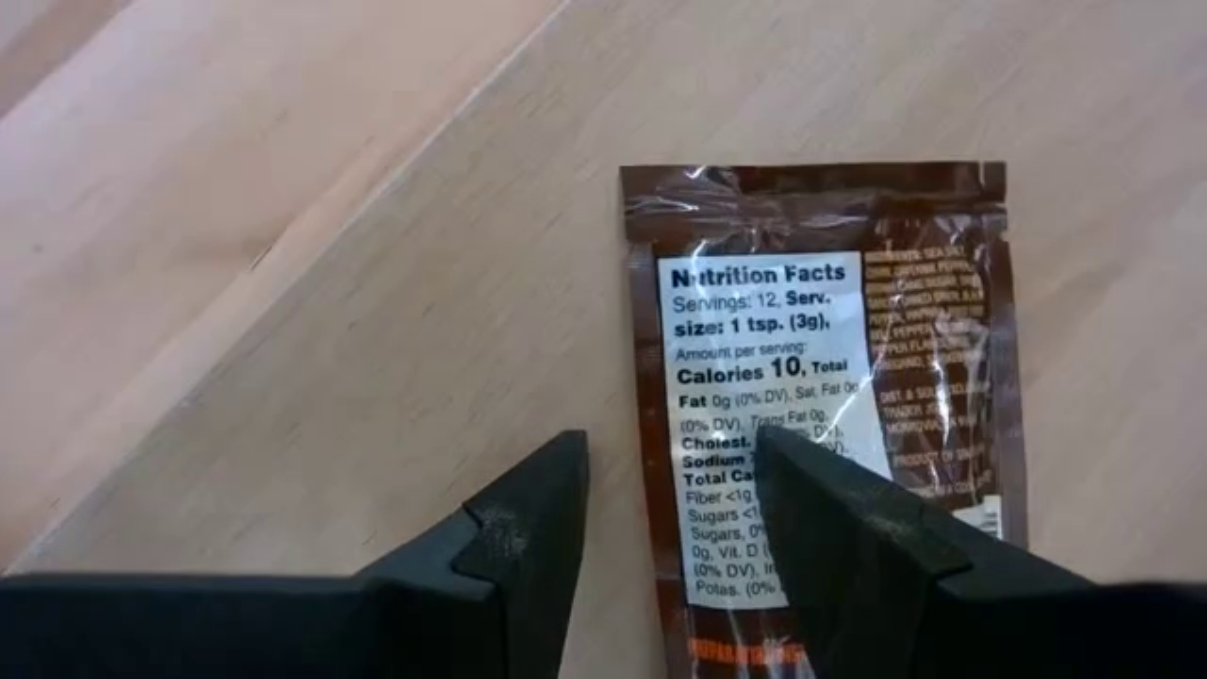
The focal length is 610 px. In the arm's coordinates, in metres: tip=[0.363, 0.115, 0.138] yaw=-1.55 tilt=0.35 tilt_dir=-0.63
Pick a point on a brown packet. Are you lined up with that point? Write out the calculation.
Brown packet: pixel (823, 283)
Going straight down, the gripper lands at: (663, 451)
Gap right in the image ≈ 0.027 m
Gap up in the image ≈ 0.029 m
Image right, in the arm's axes = (cos(yaw), sin(yaw)) = (cos(-1.55), sin(-1.55)) = (0.021, -1.000)
Image up, in the arm's axes = (-sin(yaw), cos(yaw)) = (1.000, 0.021)
Move = gap right · image right + gap up · image up = 0.027 · (0.021, -1.000) + 0.029 · (1.000, 0.021) = (0.030, -0.026) m
New position = tip + move = (0.363, 0.115) + (0.030, -0.026) = (0.393, 0.089) m
Length of the move = √(0.030² + (-0.026)²) = 0.040 m
Lined up (within 0.02 m)? 0.040 ≥ 0.02, so no
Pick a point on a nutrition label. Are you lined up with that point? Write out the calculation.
Nutrition label: pixel (764, 323)
Going straight down, the gripper lands at: (663, 451)
Gap right in the image ≈ 0.015 m
Gap up in the image ≈ 0.023 m
Image right, in the arm's axes = (cos(yaw), sin(yaw)) = (cos(-1.55), sin(-1.55)) = (0.021, -1.000)
Image up, in the arm's axes = (-sin(yaw), cos(yaw)) = (1.000, 0.021)
Move = gap right · image right + gap up · image up = 0.015 · (0.021, -1.000) + 0.023 · (1.000, 0.021) = (0.023, -0.015) m
New position = tip + move = (0.363, 0.115) + (0.023, -0.015) = (0.386, 0.100) m
Length of the move = √(0.023² + (-0.015)²) = 0.027 m
Lined up (within 0.02 m)? 0.027 ≥ 0.02, so no
